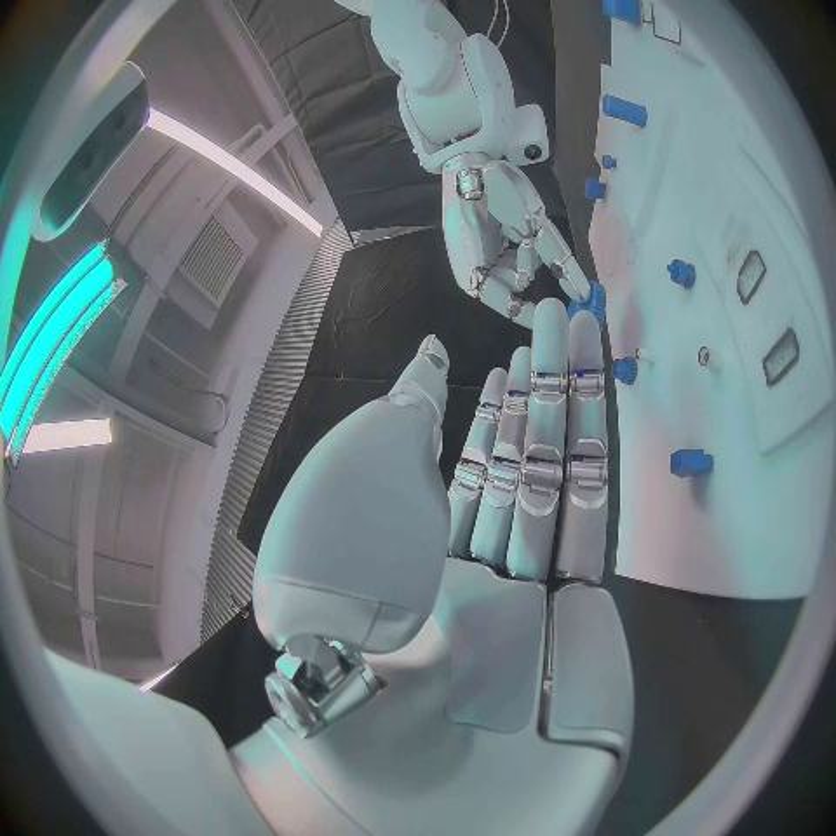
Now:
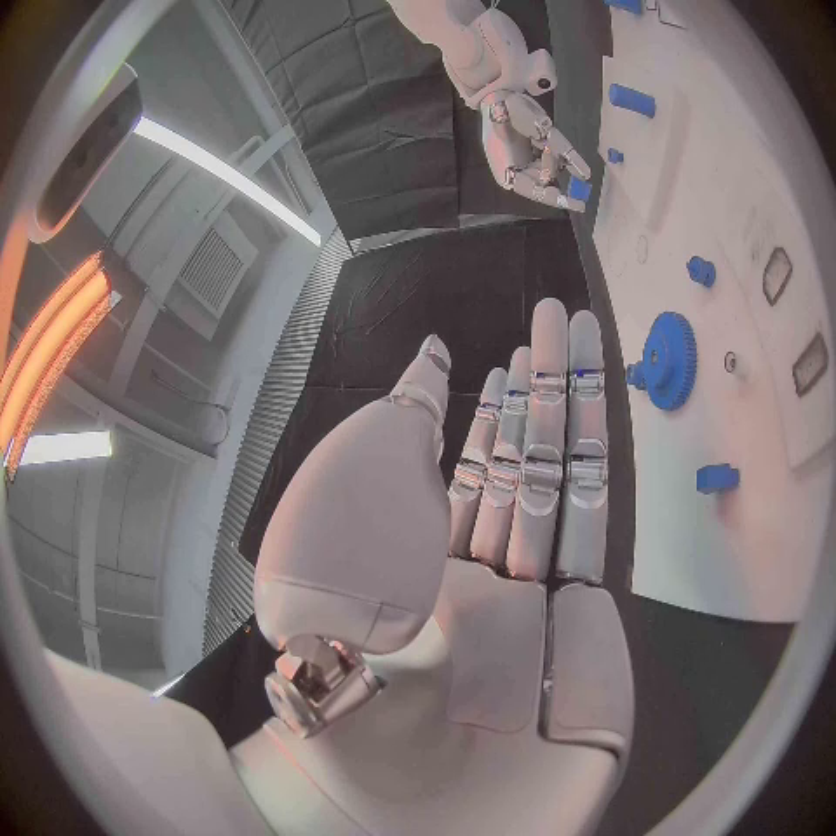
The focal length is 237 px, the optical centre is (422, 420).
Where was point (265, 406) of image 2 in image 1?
[265, 396]
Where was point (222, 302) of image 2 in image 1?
[222, 291]
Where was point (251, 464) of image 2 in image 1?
[249, 452]
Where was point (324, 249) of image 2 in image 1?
[325, 240]
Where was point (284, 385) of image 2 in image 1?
[284, 375]
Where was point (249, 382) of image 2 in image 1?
[249, 371]
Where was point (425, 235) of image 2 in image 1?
[426, 229]
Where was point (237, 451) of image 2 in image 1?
[236, 440]
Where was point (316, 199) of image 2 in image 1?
[317, 189]
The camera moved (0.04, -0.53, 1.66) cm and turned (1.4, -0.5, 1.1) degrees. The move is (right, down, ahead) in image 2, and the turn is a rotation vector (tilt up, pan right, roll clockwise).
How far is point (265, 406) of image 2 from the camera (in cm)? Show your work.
Same point in image 1: (265, 396)
Lens distortion: too large to triangulate
Estimated depth ≈ 147.1 cm
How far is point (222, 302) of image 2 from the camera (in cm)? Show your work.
Same point in image 1: (222, 291)
Lens distortion: too large to triangulate
Estimated depth ≈ 164.9 cm
